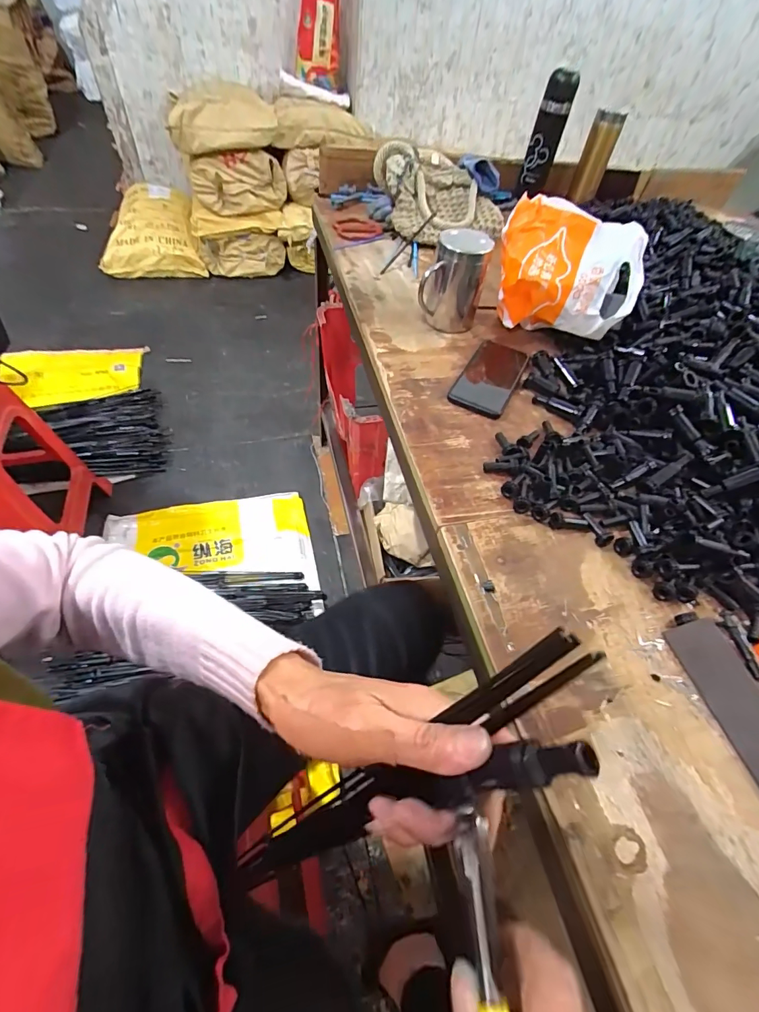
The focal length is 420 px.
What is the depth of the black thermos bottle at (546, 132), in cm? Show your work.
Opposite edges: (568, 68), (527, 195)
True span ≈ 29.0 cm
Span in pixels = √((568 − 527)² + (195 − 68)²) = 133 px
Depth = focal length × true span ÷ span in pixels = 420 × 29.0 ÷ 133 = 91.6 cm
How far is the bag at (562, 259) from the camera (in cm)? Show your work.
Opposite edges: (501, 267), (644, 267)
True span ≈ 20.9 cm
Span in pixels = 644 − 501 = 143 px
Depth = focal length × true span ÷ span in pixels = 420 × 20.9 ÷ 143 = 61.4 cm
